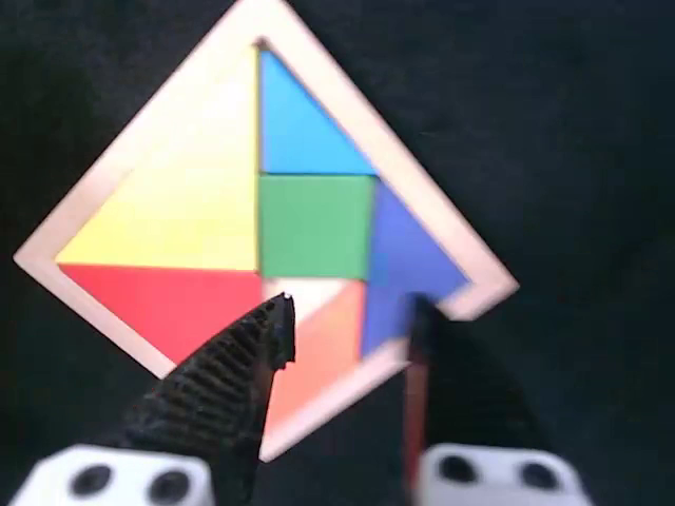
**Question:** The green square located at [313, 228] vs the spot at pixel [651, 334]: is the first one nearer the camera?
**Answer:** Yes.

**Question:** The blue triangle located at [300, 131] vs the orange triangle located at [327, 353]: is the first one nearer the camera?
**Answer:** Yes.

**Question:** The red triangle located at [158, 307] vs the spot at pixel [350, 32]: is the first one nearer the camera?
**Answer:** No.

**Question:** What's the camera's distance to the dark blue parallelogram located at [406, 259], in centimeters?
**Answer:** It's 15.7 cm away.

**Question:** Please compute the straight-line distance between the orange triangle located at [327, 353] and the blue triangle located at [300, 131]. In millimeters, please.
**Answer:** Close to 79 mm.

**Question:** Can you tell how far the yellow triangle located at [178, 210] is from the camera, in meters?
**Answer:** The yellow triangle located at [178, 210] sits about 0.155 m away.

